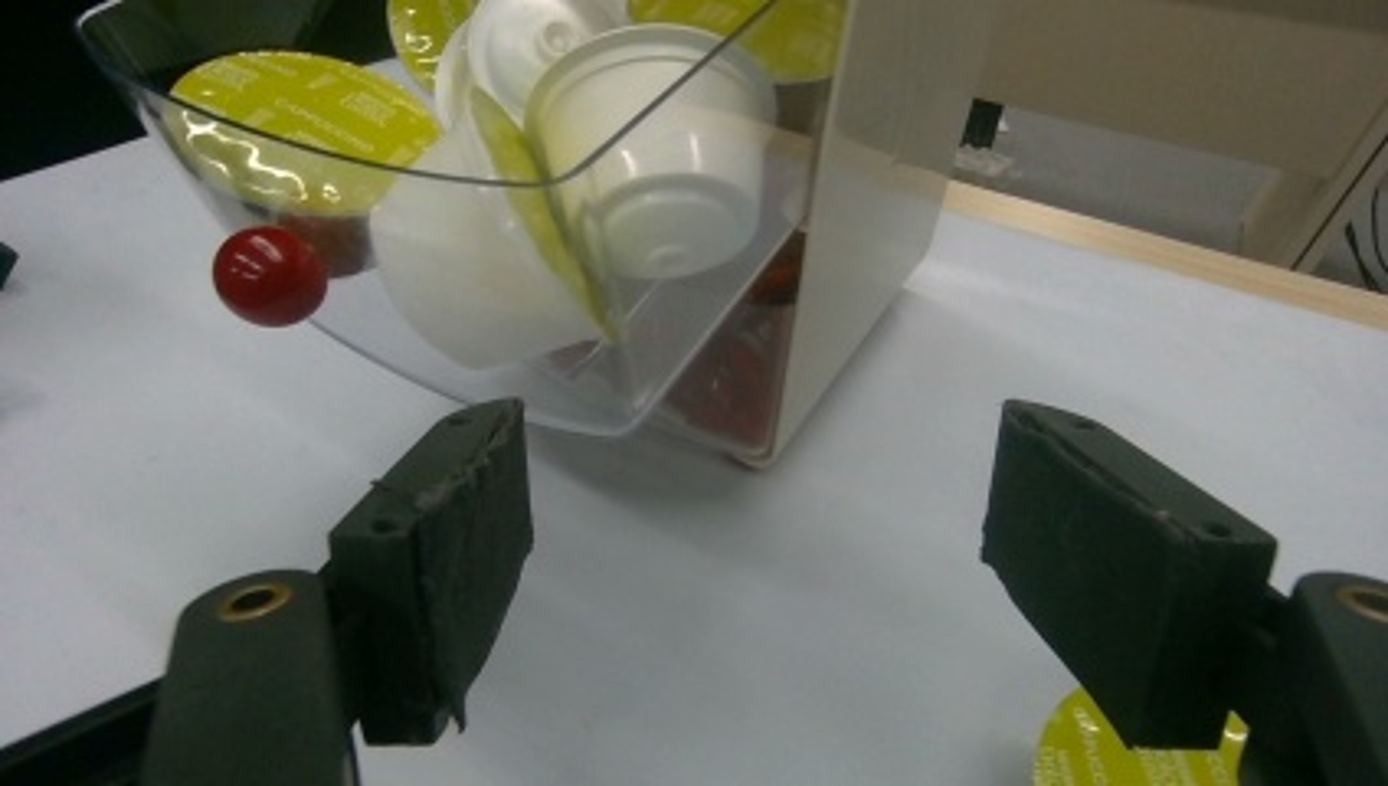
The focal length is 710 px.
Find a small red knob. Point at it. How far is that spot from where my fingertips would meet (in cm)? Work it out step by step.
Where the fingertips would meet: pixel (749, 434), depth ≈ 11.2 cm
Small red knob: pixel (266, 276), depth ≈ 11.7 cm
Forward = object depth − fingertip depth = 11.7 − 11.2 = 0.5 cm
Right of the fingertips ≈ -7.9 cm
Down from the fingertips ≈ -2.6 cm
Distance = √(forward² + right² + down²) = √(0.5² + (-7.9)² + (-2.6)²) = 8.3 cm
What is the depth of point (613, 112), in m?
0.13
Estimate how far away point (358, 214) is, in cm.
12.2
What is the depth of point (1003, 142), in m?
2.13
